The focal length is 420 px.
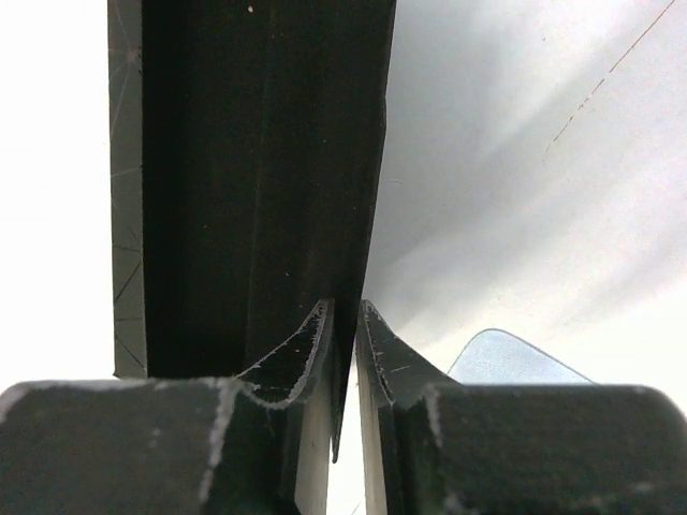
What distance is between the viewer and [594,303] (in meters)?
0.14

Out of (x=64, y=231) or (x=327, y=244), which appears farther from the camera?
(x=64, y=231)

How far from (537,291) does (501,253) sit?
0.72 inches

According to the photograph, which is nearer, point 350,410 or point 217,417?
point 217,417

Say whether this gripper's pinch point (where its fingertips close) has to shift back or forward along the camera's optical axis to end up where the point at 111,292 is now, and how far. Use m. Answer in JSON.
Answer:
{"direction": "forward", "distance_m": 0.053}

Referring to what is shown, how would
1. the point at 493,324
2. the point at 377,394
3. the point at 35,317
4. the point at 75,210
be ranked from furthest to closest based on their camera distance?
the point at 35,317, the point at 75,210, the point at 493,324, the point at 377,394

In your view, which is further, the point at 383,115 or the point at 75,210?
the point at 75,210

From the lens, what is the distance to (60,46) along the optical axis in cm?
18.3

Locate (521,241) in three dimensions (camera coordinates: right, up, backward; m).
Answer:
(0.060, 0.006, -0.146)

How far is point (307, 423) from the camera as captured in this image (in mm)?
68

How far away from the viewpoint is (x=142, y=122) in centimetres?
15.6

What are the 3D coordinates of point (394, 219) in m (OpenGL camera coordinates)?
(0.017, 0.015, -0.157)

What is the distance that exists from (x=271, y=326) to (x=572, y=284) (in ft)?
0.38

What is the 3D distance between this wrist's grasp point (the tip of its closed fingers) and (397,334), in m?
0.03

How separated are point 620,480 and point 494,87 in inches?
5.32

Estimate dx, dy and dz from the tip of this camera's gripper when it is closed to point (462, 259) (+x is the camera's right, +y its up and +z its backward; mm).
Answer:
(43, 17, -4)

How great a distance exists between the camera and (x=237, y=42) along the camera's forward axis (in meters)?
0.15

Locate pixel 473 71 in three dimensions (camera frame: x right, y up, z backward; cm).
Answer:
(4.2, 6.3, -14.0)

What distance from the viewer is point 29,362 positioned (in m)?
0.23

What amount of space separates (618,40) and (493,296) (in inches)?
3.54

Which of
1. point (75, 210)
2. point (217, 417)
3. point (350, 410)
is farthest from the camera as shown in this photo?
point (75, 210)

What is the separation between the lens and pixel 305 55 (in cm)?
14.5

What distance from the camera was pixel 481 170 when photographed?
0.14 metres

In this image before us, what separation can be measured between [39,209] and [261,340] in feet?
0.44

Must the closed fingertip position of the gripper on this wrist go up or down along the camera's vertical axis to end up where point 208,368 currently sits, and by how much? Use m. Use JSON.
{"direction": "down", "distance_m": 0.031}

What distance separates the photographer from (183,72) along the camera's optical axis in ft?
0.52

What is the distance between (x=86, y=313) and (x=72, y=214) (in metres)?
0.05
